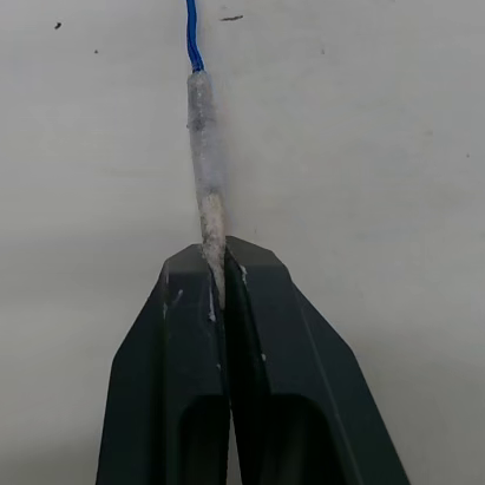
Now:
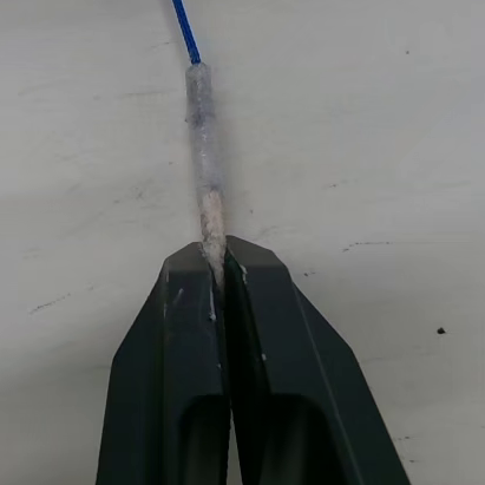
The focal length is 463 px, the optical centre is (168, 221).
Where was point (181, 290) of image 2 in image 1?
on the gripper
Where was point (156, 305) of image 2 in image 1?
on the gripper
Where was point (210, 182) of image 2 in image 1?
moved
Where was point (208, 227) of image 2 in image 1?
moved
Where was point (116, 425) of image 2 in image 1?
on the gripper
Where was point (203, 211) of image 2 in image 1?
moved
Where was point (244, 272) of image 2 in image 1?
on the gripper
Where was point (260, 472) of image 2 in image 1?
on the gripper
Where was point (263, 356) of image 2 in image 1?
on the gripper
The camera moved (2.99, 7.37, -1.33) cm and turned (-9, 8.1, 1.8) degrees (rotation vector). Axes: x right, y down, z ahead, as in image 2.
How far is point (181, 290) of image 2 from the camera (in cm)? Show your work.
Same point in image 1: it moves with the camera, so can't triangulate
Depth by eye: about 7.4 cm
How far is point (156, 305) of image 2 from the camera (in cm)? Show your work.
Same point in image 1: it moves with the camera, so can't triangulate
Depth by eye: about 7.5 cm
